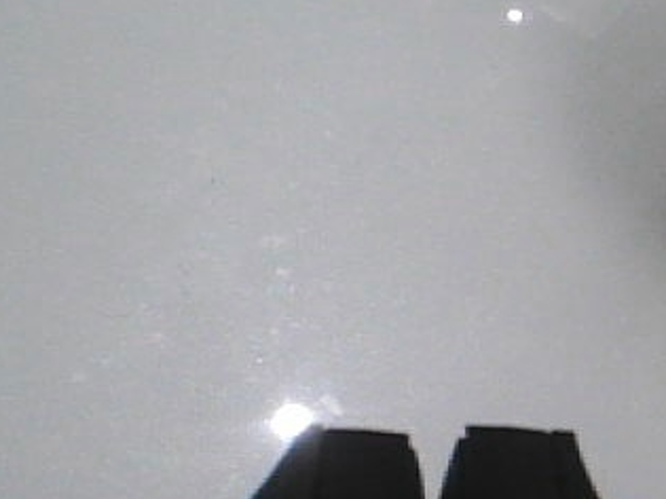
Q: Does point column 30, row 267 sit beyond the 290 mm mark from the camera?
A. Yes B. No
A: A
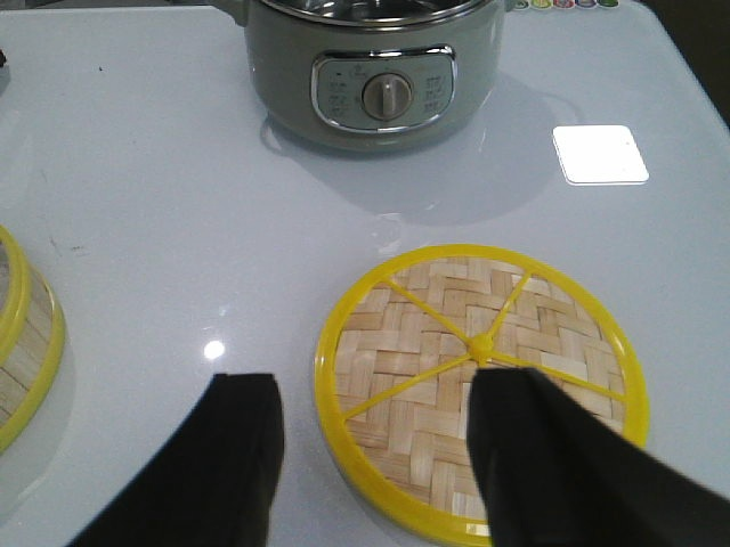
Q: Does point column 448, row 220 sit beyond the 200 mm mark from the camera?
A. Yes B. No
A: A
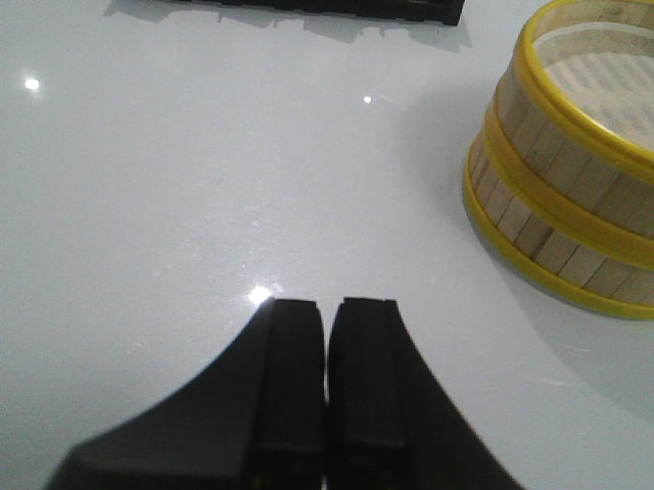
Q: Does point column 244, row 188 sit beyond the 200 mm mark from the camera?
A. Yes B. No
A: A
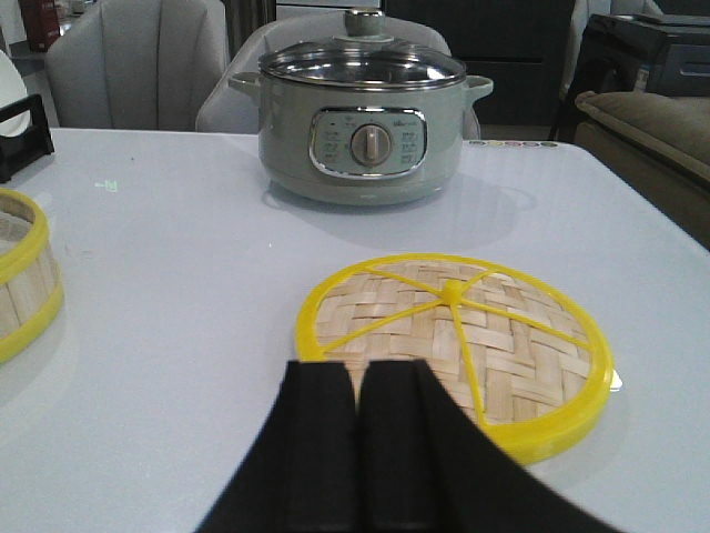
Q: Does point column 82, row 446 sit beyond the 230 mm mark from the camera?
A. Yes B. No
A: A
